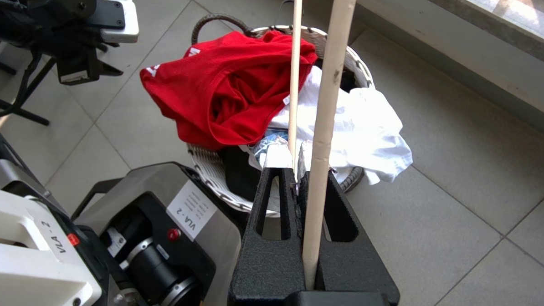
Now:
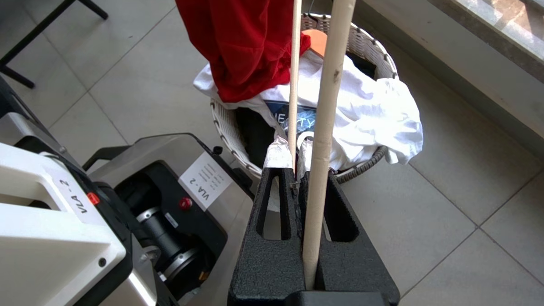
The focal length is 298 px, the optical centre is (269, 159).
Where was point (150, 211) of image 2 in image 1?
[147, 242]
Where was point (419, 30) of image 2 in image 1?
[411, 23]
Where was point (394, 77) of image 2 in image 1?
[369, 85]
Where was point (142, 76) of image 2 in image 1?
[141, 103]
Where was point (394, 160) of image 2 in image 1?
[374, 181]
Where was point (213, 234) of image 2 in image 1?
[202, 264]
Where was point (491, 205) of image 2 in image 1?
[518, 210]
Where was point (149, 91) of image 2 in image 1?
[148, 117]
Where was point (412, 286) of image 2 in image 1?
out of view
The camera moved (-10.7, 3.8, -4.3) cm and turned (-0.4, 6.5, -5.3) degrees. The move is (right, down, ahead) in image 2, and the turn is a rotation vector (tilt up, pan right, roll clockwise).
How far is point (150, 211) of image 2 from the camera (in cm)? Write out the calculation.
Same point in image 1: (147, 242)
Lens distortion: small
Corrected for the turn = (147, 242) rotated by (0.4, -6.5, 5.3) degrees = (98, 231)
Parallax in x = 98 - 150 = -52 px
Pixels from centre = 98 - 269 = -171 px
Depth = (focal length * move right - pixels from centre * move ahead) / parallax = (298 * (-10.7) - (-171) * (-4.3)) / (-52) = (-3188.6 - 735.3) / (-52) = -3923.9 / (-52) = 75.5 cm
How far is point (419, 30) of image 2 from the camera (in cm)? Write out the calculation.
Same point in image 1: (411, 23)
Lens distortion: small
Corrected for the turn = (411, 23) rotated by (0.4, -6.5, 5.3) degrees = (383, 39)
Parallax in x = 383 - 419 = -36 px
Pixels from centre = 383 - 269 = 114 px
Depth = (focal length * move right - pixels from centre * move ahead) / parallax = (298 * (-10.7) - 114 * (-4.3)) / (-36) = (-3188.6 - (-490.2)) / (-36) = -2698.4 / (-36) = 75.0 cm
